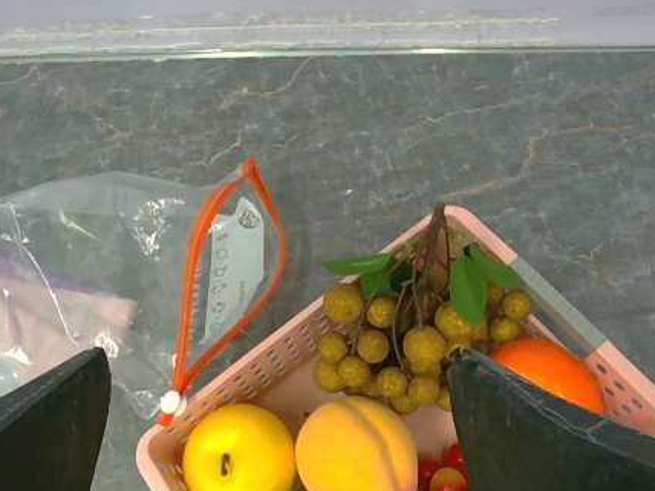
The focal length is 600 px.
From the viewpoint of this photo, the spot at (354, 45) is 0.628 m away.
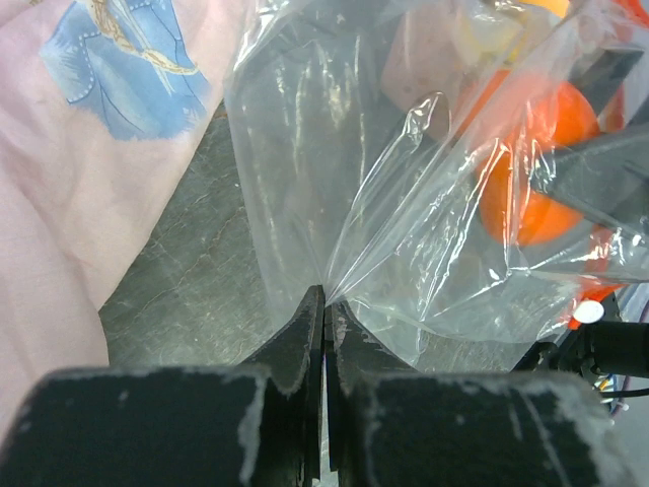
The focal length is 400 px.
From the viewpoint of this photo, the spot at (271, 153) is 0.249 m away.
